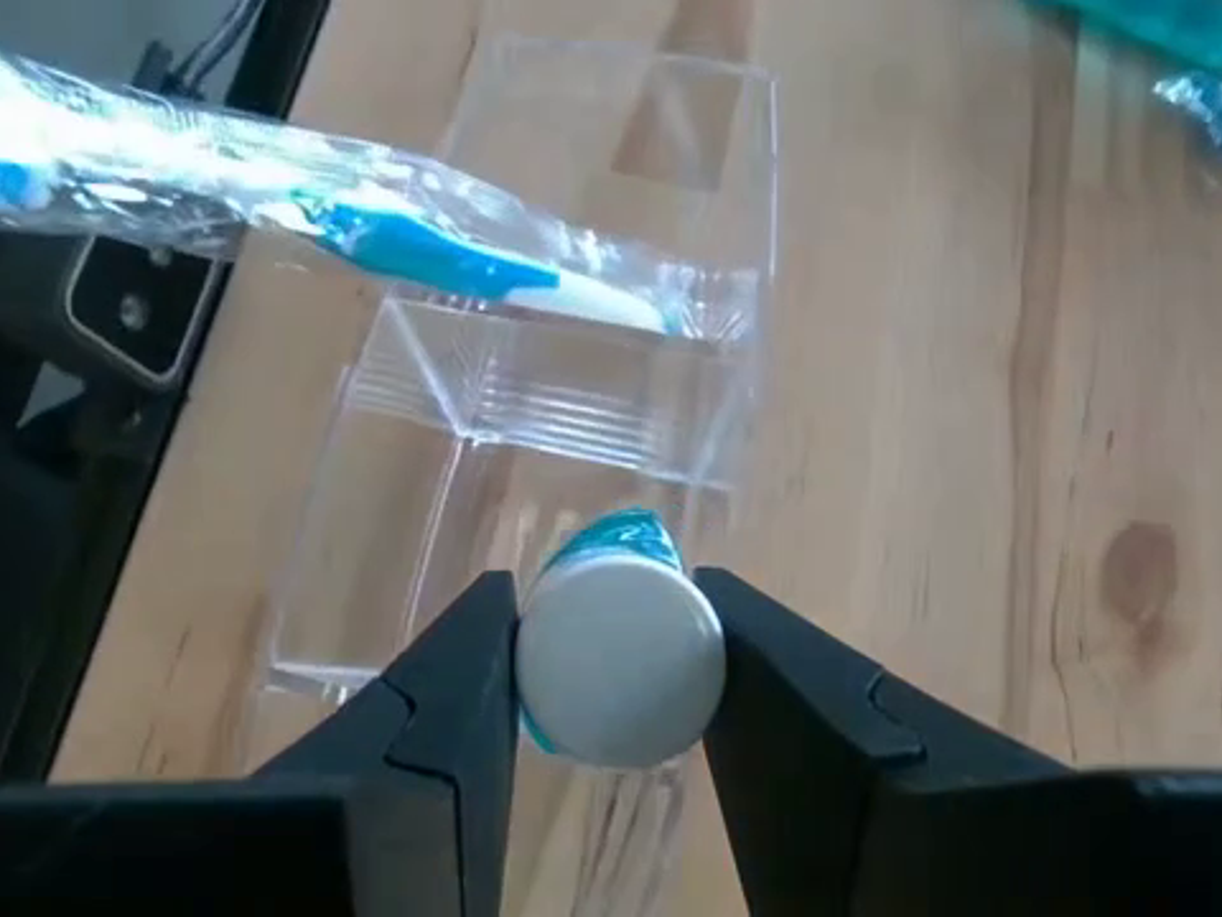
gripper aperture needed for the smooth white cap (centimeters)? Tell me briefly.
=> The physical width of the smooth white cap comes out to 2.0 cm.
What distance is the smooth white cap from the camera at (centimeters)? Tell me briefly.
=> From where the picture was taken, the smooth white cap is about 8.0 cm away.
